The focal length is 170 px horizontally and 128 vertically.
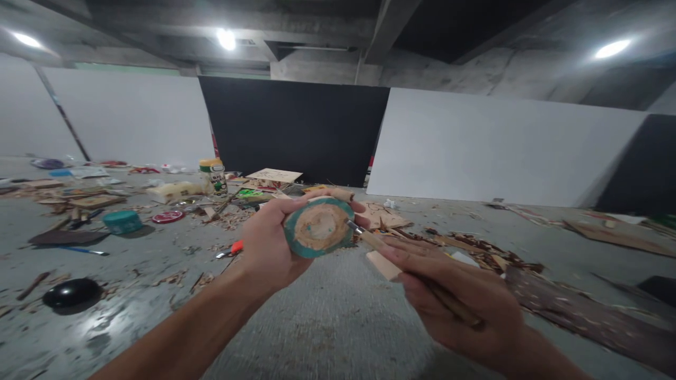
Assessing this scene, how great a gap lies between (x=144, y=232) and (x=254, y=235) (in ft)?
1.793

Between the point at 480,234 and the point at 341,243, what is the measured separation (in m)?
0.646

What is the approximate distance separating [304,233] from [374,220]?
45.7cm

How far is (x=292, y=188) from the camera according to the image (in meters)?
0.829

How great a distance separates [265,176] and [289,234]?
0.696 meters

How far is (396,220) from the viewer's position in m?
0.588

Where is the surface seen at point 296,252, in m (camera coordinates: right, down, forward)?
(-0.036, 0.072, 0.141)

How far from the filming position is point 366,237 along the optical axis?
155mm

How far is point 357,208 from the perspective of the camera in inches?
6.72

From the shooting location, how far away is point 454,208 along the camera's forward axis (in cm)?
80.3

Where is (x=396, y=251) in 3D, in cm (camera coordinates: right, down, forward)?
(4.6, 6.5, 13.8)

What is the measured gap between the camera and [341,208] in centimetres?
16.5

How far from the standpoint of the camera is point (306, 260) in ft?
0.530

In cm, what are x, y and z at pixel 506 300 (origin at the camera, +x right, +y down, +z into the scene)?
(10.2, 9.0, 11.3)

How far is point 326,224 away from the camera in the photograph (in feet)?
0.513

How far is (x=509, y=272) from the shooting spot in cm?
42.1
